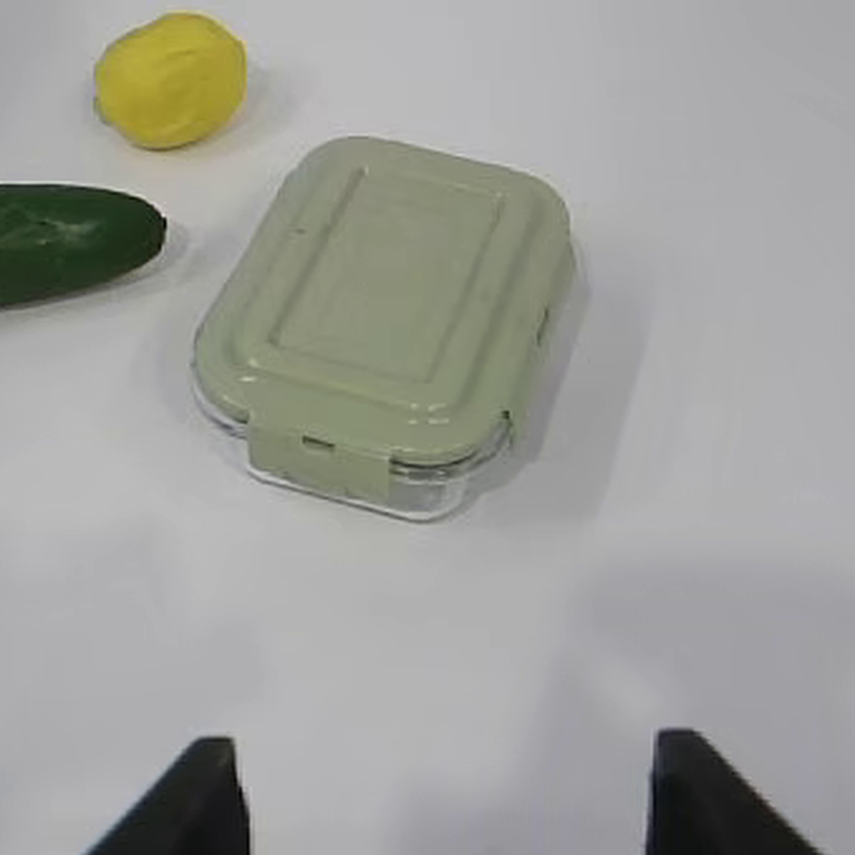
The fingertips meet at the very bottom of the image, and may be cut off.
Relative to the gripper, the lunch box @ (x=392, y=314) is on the left.
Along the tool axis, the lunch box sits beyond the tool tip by 28.8 cm.
